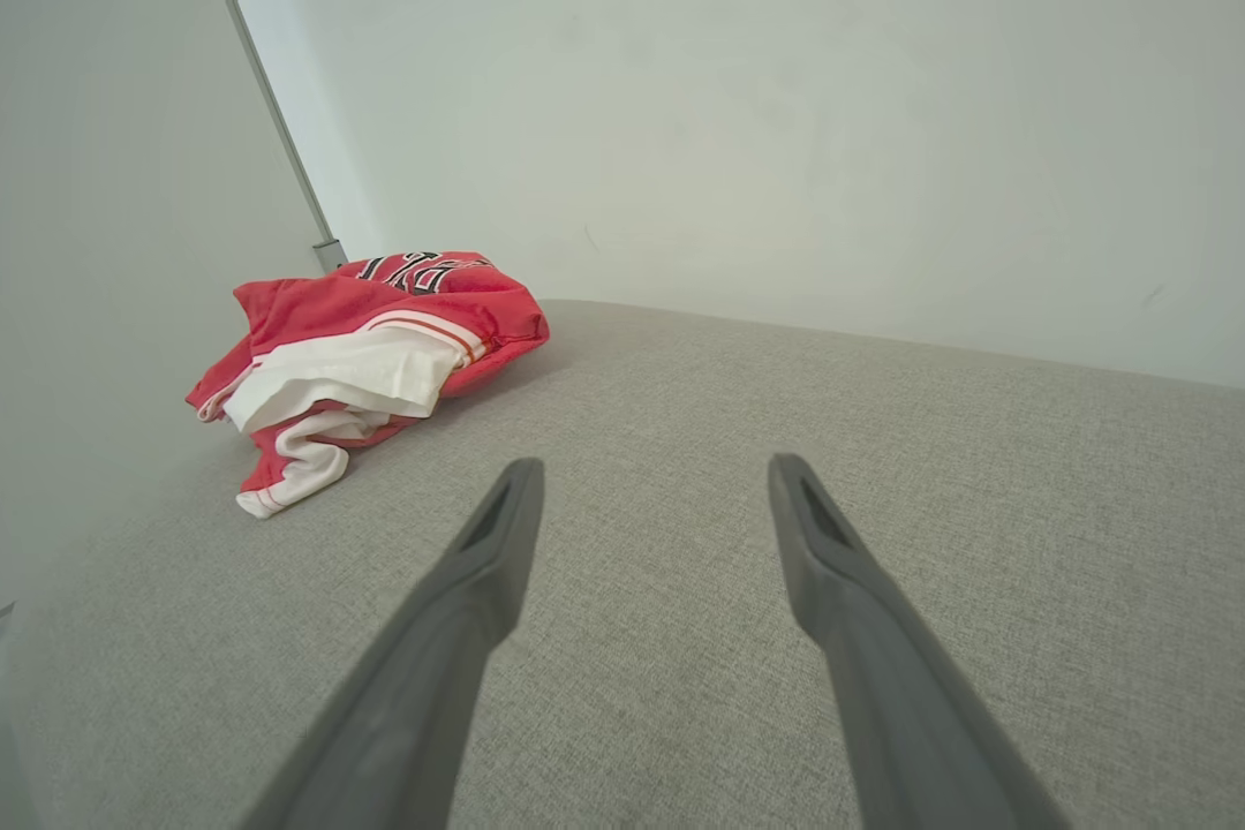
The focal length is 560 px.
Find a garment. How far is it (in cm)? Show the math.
Pixel: (376, 338)
Edge pixels: (231, 420), (480, 256)
Apparent size = sqrt((480 - 231)^2 + (420 - 256)^2) = 298 px
Actual size ≈ 19.0 cm
Distance from the camera = focal length * actual size / apparent size = 560 * 19.0 / 298 = 35.7 cm
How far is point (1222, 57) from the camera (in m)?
0.34
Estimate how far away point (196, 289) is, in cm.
81.9
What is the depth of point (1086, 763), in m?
0.14
